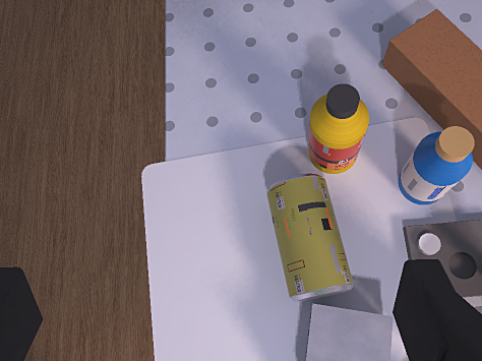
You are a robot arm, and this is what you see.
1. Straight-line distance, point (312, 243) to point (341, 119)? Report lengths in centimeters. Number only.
12.2
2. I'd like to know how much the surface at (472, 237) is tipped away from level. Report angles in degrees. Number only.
0
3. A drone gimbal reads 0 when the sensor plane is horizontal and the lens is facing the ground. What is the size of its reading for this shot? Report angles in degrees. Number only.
20
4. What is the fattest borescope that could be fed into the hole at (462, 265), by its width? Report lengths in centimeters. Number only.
2.8
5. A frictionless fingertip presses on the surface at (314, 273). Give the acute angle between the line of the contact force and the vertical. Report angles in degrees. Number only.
7
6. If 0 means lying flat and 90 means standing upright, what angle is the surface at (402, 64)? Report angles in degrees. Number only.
90
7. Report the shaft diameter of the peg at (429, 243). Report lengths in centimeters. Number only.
2.2
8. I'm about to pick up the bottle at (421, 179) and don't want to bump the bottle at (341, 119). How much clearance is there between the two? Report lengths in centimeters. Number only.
5.1
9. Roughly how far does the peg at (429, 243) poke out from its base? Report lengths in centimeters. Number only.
0.6
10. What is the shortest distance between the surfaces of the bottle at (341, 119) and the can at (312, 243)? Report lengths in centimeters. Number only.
1.9
